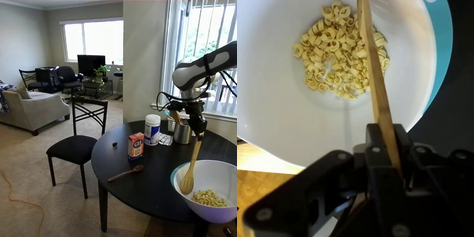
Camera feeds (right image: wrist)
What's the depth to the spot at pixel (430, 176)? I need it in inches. Estimated at 4.0 inches.
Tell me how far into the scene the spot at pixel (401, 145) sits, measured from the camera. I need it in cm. It's about 14.3 centimeters away.
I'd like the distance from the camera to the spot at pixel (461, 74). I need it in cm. 42.4 centimeters or so.
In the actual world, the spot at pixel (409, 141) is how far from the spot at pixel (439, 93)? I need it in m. My estimate is 0.339 meters.
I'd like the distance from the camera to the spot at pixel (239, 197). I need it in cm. It's 236.6 centimeters away.
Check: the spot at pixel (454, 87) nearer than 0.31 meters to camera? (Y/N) N
